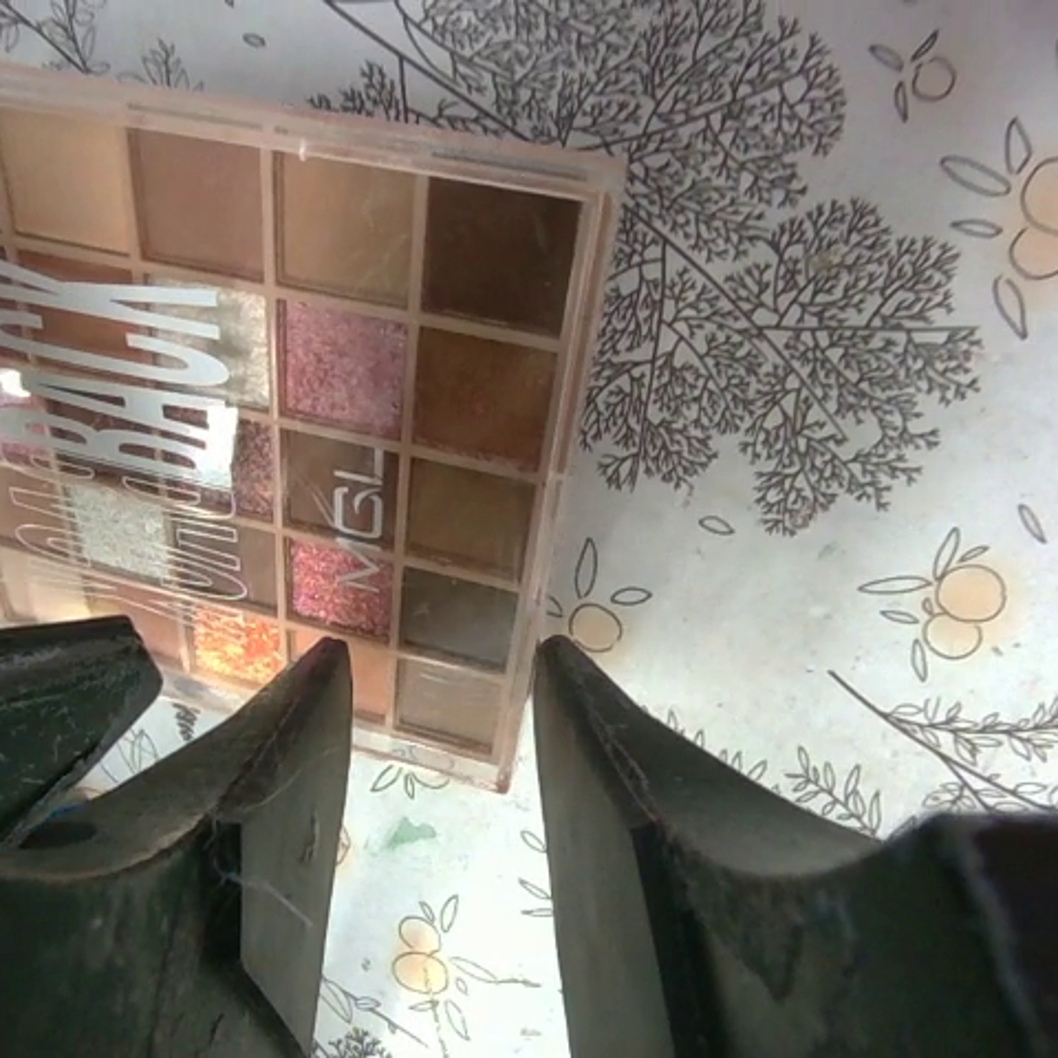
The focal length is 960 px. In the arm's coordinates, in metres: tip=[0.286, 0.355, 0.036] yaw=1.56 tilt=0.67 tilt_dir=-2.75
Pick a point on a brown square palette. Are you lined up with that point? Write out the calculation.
Brown square palette: pixel (232, 309)
Going straight down, the gripper lands at: (448, 646)
Offset right in the image ≈ -0.025 m
Offset up in the image ≈ 0.053 m
Image right, in the arm's axes = (cos(yaw), sin(yaw)) = (cos(1.56), sin(1.56)) = (0.011, 1.000)
Image up, in the arm's axes = (-sin(yaw), cos(yaw)) = (-1.000, 0.011)
Move = offset right * image right + offset up * image up = -0.025 * (0.011, 1.000) + 0.053 * (-1.000, 0.011) = (-0.053, -0.024) m
Target = tip + move = (0.286, 0.355) + (-0.053, -0.024) = (0.233, 0.331) m
Distance to move = sqrt((-0.053)^2 + (-0.024)^2) = 0.058 m
Lined up (within 0.02 m)? 0.058 >= 0.02, so no
